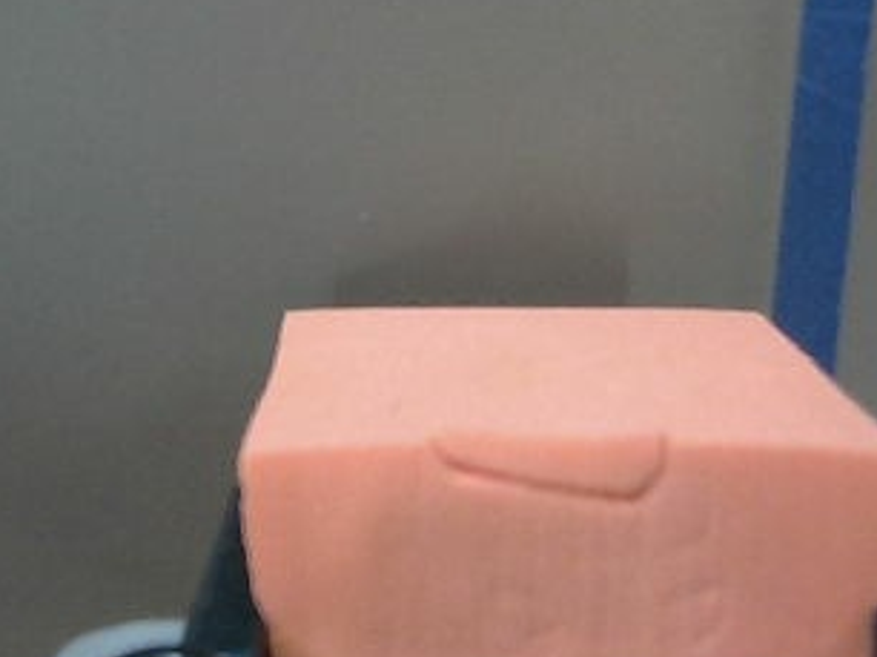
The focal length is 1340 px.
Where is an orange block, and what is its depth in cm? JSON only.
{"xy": [574, 558], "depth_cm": 12.3}
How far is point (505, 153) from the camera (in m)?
0.187
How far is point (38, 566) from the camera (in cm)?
19.4
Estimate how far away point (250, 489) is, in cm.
12.2
